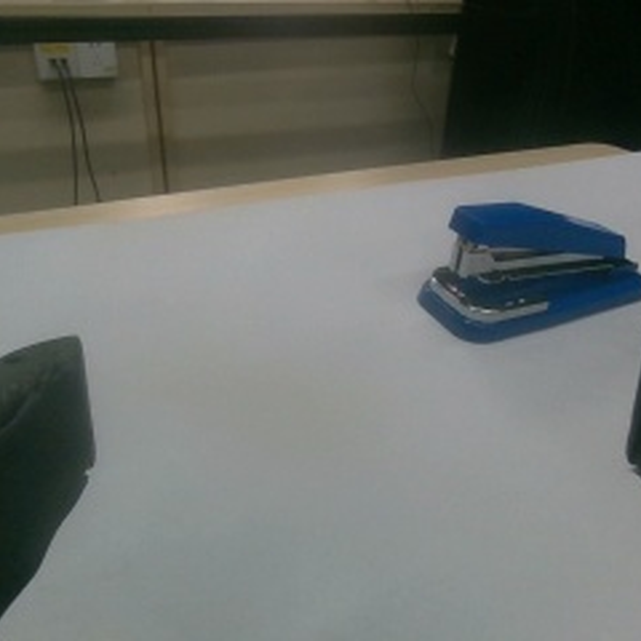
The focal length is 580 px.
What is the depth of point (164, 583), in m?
0.179
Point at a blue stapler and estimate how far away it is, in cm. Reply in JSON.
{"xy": [540, 271], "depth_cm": 31.1}
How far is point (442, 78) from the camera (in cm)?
180.4
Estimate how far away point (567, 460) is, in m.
0.228
